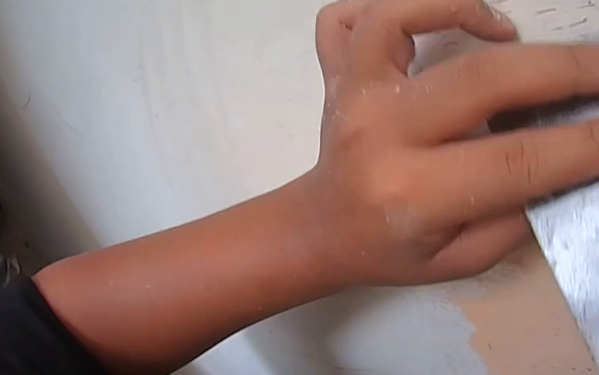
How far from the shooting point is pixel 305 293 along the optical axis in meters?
0.216

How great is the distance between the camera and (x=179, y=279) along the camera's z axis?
23.2cm

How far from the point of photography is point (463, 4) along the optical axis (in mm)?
137

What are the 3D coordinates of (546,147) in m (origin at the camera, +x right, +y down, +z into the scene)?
(0.069, -0.013, 0.121)

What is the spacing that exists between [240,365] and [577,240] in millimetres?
550

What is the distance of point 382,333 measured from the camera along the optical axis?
0.322 m

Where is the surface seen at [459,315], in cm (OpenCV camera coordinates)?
(9.2, 7.3, 25.6)

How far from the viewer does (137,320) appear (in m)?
0.234

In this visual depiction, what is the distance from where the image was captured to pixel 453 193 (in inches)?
5.27

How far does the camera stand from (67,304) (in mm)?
238

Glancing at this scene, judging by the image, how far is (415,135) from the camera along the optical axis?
14.2 cm

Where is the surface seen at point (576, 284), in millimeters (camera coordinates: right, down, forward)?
(83, 28, 123)

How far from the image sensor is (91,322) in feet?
0.772
